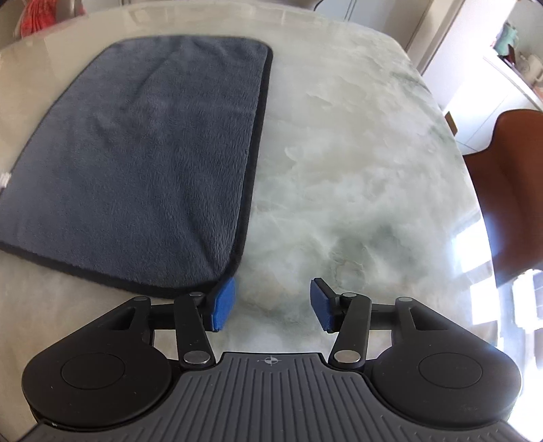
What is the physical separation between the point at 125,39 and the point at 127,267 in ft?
1.327

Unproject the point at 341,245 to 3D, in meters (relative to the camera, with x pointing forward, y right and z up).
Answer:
(0.200, 0.055, -0.017)

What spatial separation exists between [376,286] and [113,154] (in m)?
0.254

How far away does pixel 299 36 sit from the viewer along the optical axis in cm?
36.1

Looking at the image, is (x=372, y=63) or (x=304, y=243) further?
(x=372, y=63)

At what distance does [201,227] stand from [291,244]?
0.069 m

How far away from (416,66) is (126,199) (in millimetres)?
1445

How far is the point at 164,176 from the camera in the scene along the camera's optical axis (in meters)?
0.188

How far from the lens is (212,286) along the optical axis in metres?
0.158

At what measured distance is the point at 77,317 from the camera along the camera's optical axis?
14.0 centimetres

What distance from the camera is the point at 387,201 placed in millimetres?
227

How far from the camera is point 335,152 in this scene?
243 millimetres

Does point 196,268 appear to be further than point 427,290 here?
No

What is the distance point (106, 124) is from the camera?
0.204 meters

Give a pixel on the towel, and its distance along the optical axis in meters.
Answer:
(135, 153), 0.194 meters

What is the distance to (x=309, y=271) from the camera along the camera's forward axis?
7.34 inches

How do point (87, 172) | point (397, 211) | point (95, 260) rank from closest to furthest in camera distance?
point (95, 260), point (87, 172), point (397, 211)

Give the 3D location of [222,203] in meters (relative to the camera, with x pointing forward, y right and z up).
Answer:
(0.184, -0.037, 0.015)

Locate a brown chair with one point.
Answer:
(509, 190)
